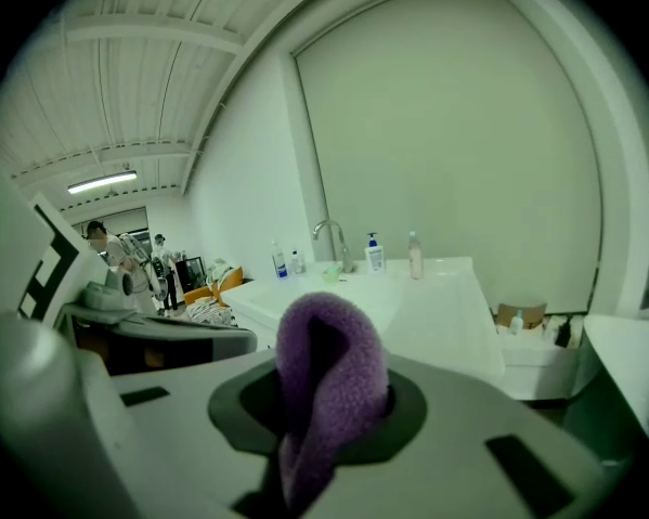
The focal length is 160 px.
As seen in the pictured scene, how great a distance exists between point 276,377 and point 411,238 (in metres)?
0.60

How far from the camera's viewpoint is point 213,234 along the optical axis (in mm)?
2119

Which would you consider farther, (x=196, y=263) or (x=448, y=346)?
(x=196, y=263)

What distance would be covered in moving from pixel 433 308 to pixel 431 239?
52.1cm

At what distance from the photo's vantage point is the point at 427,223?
714 mm

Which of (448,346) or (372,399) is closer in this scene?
(372,399)

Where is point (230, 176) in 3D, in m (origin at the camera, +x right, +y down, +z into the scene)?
(-0.957, -0.853, 1.436)

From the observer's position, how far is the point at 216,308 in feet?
5.46

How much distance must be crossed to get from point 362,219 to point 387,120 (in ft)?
1.82

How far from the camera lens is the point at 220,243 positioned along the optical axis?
6.591ft

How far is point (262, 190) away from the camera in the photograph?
3.735 ft

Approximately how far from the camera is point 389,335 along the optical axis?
27.7cm

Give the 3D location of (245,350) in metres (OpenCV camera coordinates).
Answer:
(-0.062, 0.072, 0.112)

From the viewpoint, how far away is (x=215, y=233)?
2080 mm

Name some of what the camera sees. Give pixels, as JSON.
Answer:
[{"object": "purple cloth", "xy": [328, 374]}]

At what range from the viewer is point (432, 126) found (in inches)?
22.09

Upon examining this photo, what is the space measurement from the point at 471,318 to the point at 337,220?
0.88 m

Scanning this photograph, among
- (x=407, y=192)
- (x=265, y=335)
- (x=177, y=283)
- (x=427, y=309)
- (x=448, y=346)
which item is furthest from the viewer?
(x=177, y=283)
